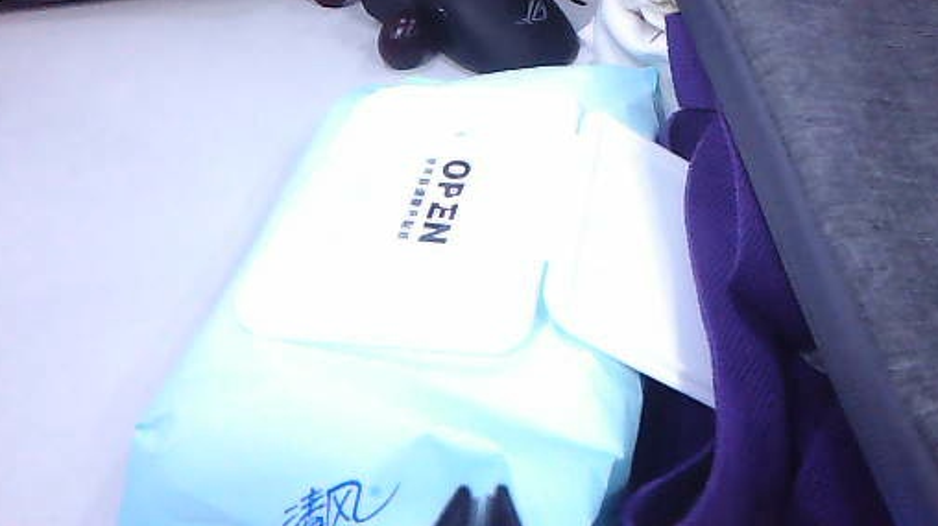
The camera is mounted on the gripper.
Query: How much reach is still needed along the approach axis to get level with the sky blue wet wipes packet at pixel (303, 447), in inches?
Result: about 2.4 inches
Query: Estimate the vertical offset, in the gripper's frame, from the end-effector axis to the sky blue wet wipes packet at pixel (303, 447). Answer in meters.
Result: down 0.066 meters
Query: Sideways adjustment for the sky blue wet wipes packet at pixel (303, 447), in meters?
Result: left 0.048 meters
